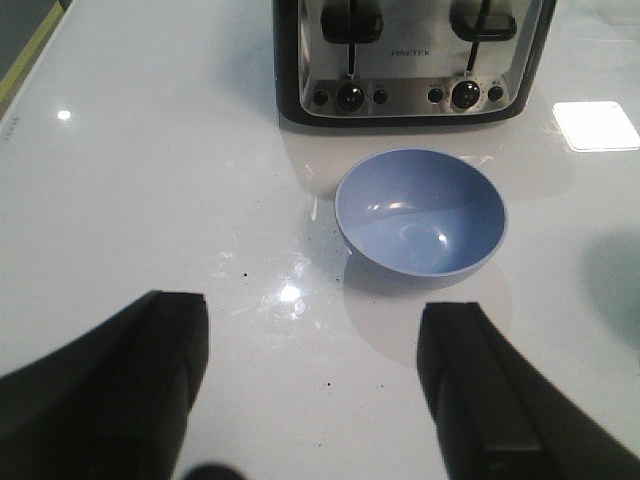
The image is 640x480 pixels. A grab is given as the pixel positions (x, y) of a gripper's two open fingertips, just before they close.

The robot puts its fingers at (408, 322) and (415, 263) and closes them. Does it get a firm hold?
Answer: Yes

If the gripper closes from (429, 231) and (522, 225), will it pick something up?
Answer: Yes

